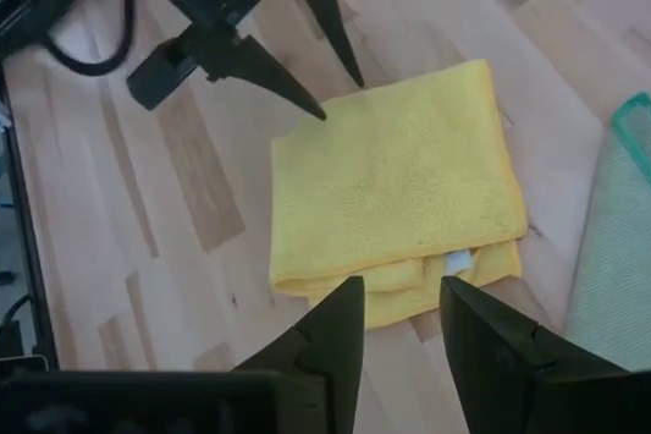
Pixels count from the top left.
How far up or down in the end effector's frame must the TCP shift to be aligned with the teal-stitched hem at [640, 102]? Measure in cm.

Move the gripper 4.0 cm up.

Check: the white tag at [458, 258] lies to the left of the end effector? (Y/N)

N

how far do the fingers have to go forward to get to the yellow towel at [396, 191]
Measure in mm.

Around 170 mm forward.

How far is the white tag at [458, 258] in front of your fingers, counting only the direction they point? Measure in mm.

140 mm forward.

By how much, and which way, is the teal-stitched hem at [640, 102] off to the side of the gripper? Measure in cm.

16.4 cm to the right.

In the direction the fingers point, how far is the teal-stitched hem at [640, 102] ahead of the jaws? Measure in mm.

166 mm in the pointing direction.

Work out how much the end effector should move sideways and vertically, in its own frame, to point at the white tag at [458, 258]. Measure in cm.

To line the gripper up with the white tag at [458, 258] in its own frame, it should move 5.1 cm to the right and 5.7 cm down.

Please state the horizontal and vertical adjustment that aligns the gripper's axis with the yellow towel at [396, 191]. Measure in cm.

Shift 1.1 cm to the right and 2.0 cm down.

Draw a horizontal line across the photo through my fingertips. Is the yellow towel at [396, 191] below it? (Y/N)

N.

